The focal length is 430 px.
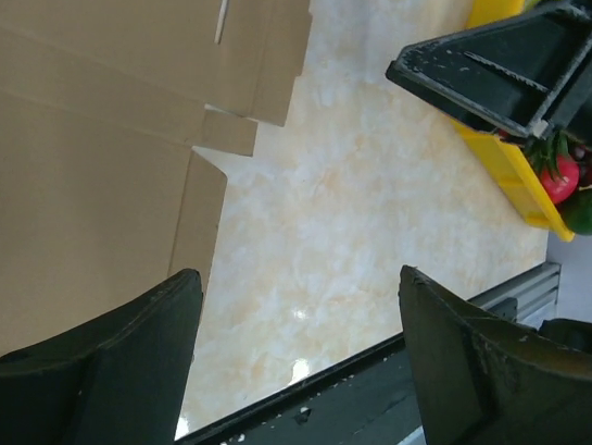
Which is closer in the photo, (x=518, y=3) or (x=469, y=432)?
(x=469, y=432)

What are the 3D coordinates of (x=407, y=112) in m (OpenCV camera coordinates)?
(0.113, -0.111, 0.428)

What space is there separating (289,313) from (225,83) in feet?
0.622

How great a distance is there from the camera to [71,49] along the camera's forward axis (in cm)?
22.4

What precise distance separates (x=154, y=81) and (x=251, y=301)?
17.2cm

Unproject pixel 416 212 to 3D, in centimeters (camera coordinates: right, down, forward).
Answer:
(13.1, -1.1, 46.1)

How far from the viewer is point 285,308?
0.353 m

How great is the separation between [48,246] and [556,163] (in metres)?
0.544

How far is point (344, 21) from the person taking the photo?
0.353 meters

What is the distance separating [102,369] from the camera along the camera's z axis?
0.250 feet

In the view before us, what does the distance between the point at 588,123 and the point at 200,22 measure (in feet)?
0.798

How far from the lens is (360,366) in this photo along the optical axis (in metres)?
0.432

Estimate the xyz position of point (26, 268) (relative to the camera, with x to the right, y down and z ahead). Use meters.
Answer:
(-0.144, 0.024, 0.224)

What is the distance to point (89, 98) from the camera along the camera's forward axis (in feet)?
0.766

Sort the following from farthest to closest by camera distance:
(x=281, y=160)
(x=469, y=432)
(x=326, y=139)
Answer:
(x=326, y=139) → (x=281, y=160) → (x=469, y=432)

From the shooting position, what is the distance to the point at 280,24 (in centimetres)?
31.1

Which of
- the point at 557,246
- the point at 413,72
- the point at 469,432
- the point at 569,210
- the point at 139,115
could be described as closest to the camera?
the point at 469,432

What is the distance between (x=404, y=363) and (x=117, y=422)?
1.467 feet

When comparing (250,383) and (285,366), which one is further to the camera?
(285,366)

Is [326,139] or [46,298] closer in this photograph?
[46,298]

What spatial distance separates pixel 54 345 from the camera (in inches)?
3.18

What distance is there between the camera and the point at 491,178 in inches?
22.45

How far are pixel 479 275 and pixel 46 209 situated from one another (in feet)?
1.756
